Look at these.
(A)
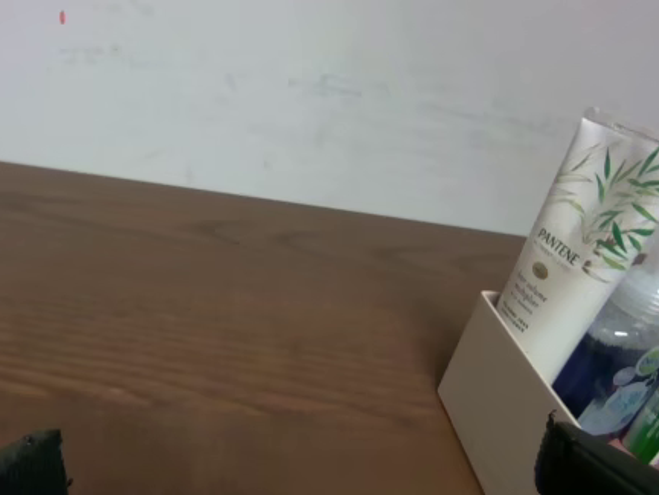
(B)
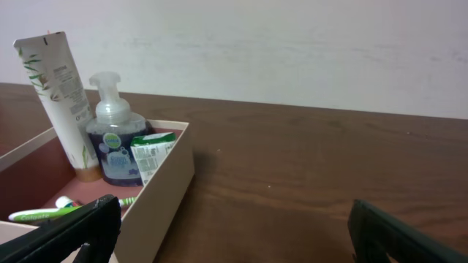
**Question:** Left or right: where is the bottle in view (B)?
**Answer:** Left.

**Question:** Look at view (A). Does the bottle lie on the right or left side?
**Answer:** Right.

